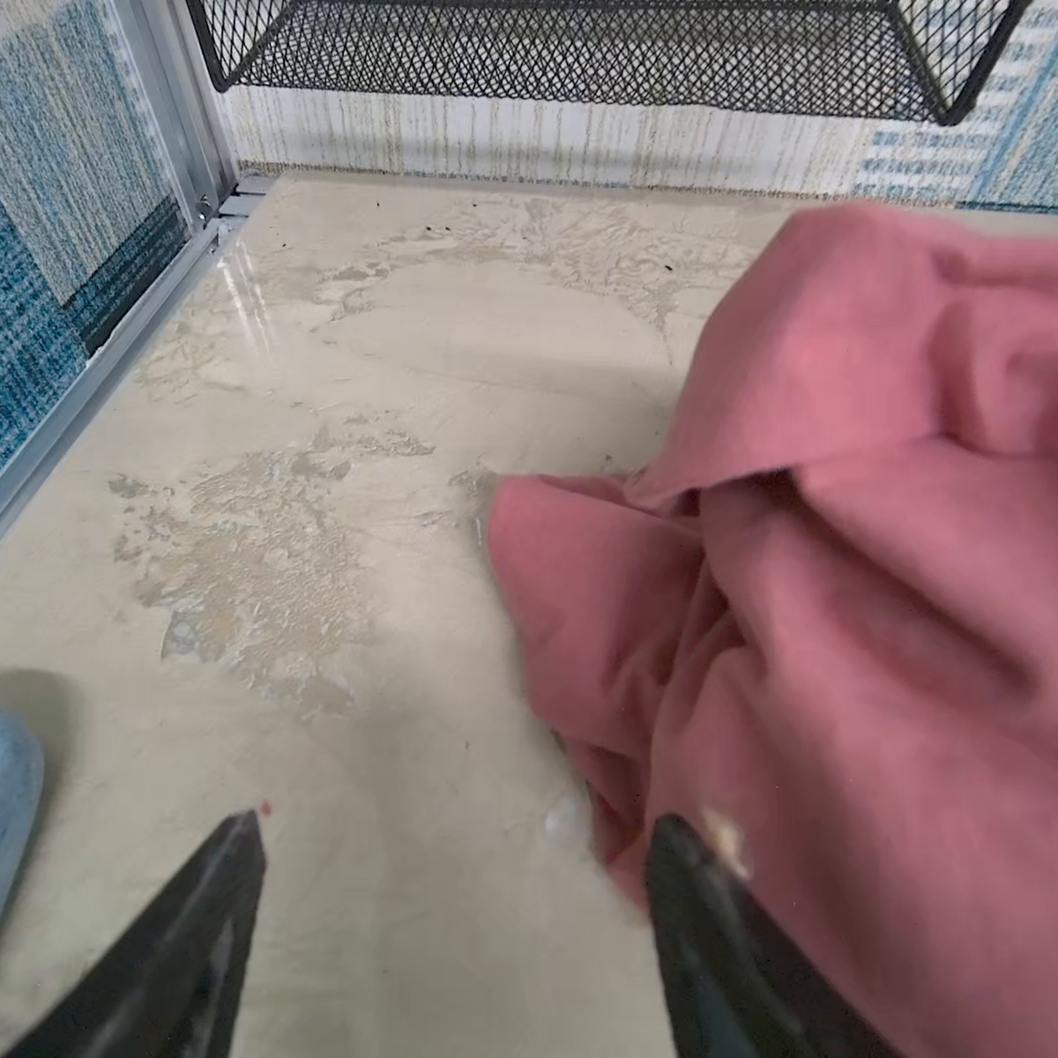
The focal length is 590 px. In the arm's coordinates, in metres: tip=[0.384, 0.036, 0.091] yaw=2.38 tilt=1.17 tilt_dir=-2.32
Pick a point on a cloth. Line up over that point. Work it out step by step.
Cloth: pixel (928, 633)
Where the gripper would land: (461, 930)
Offset right in the picture ≈ 0.074 m
Offset up in the picture ≈ 0.022 m
Picture right, in the arm's axes = (cos(yaw), sin(yaw)) = (cos(2.38), sin(2.38)) = (-0.724, 0.690)
Picture up, in the arm's axes = (-sin(yaw), cos(yaw)) = (-0.690, -0.724)
Move = offset right * picture right + offset up * picture up = 0.074 * (-0.724, 0.690) + 0.022 * (-0.690, -0.724) = (-0.069, 0.035) m
Goal = tip + move = (0.384, 0.036) + (-0.069, 0.035) = (0.315, 0.071) m
Distance to move = sqrt((-0.069)^2 + 0.035^2) = 0.077 m
Lined up already (within 0.02 m)? 0.077 >= 0.02, so no
